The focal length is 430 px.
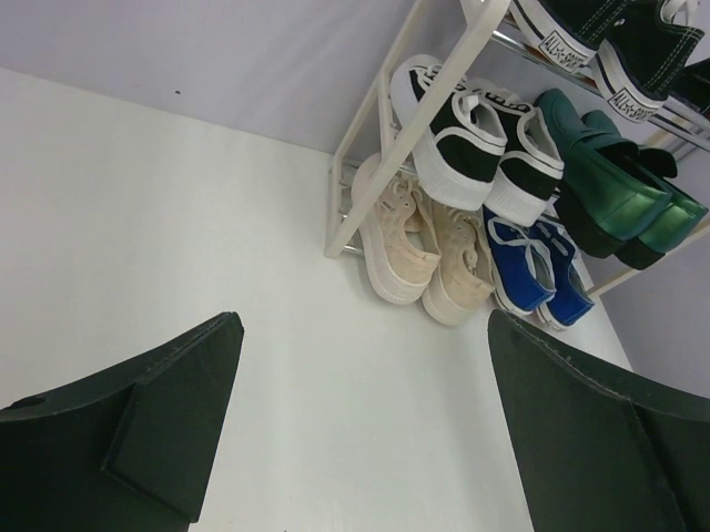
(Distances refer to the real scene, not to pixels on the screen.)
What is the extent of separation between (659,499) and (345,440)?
1.487ft

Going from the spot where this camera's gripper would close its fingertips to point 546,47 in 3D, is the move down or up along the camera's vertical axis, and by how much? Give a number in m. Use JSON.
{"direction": "up", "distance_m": 0.202}

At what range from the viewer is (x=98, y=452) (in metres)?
0.071

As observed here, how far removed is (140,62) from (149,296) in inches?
12.80

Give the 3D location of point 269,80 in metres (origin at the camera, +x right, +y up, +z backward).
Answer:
(-0.131, 0.266, -0.615)

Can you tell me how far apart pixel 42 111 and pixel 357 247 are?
44.3 centimetres

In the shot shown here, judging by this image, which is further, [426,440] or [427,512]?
[426,440]

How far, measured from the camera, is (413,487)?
0.487 m

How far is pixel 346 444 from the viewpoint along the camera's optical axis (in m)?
0.482

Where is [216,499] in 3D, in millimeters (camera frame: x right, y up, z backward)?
(-134, -218, -401)

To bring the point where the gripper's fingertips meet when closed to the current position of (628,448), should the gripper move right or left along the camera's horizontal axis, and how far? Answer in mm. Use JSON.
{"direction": "right", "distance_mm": 42}

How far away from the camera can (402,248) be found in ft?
1.787

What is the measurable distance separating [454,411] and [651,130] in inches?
22.52

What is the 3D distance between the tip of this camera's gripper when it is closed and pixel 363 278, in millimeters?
471

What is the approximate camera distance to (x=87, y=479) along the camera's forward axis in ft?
0.225

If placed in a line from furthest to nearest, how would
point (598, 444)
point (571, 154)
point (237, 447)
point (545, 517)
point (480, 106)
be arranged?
point (571, 154), point (480, 106), point (237, 447), point (545, 517), point (598, 444)

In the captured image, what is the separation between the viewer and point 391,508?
465 millimetres

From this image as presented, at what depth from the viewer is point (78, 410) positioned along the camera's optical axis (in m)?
0.067

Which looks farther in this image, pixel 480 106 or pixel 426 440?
pixel 426 440

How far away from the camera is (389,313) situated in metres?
0.608

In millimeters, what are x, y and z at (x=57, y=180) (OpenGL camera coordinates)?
(-358, 102, -505)

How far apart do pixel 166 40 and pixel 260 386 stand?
1.485 ft

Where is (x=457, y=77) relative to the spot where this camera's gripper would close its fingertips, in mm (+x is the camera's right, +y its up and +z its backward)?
(88, 194, -248)

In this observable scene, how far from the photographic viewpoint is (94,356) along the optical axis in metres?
0.422

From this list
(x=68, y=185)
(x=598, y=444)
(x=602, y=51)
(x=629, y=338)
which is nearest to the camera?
(x=598, y=444)

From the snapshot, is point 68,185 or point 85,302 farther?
point 68,185

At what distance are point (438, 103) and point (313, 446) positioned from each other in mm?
377
